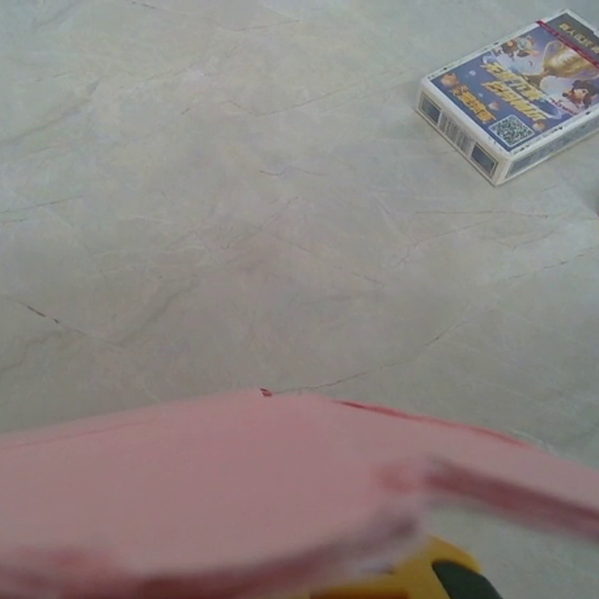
Operator: Move the jaws to point at the card pack: how far each way (cm)? A rough figure will do.
Robot: 12 cm right; 6 cm up
Operator: How much more forward travel do the fingers need to be level with the card pack (cm)? A rough figure will do.
Robot: 18 cm
